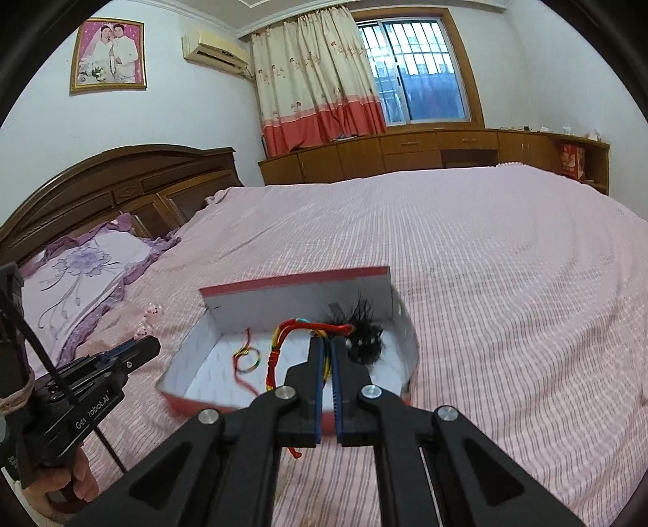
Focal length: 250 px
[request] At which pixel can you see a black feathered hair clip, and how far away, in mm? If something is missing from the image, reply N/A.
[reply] (x=366, y=336), 254 mm
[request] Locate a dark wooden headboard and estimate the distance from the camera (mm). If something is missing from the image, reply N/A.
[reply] (x=121, y=182), 795 mm
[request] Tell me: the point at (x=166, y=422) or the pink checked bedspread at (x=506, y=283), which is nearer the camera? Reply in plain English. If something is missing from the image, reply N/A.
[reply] In the comparison between the point at (x=166, y=422) and the pink checked bedspread at (x=506, y=283), the closer to the camera is the point at (x=166, y=422).
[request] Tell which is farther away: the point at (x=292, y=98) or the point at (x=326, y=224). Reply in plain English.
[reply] Comparing how far the point at (x=292, y=98) and the point at (x=326, y=224) are from the camera, the farther is the point at (x=292, y=98).
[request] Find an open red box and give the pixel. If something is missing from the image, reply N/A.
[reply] (x=295, y=280)
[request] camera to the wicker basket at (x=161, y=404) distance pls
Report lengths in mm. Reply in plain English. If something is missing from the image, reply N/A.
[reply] N/A
